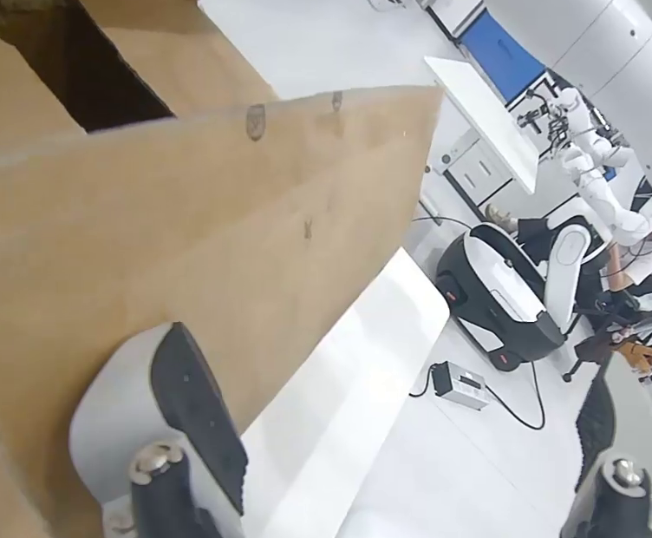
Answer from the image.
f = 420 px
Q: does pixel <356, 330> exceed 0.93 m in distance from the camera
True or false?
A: false
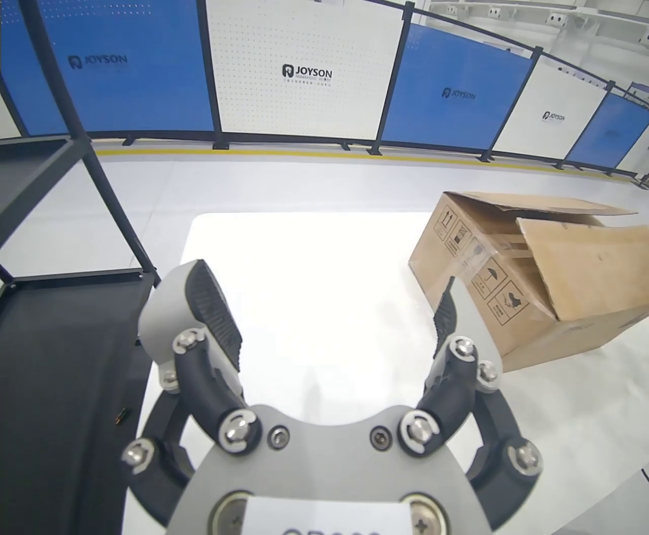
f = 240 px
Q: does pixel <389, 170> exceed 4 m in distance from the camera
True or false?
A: false
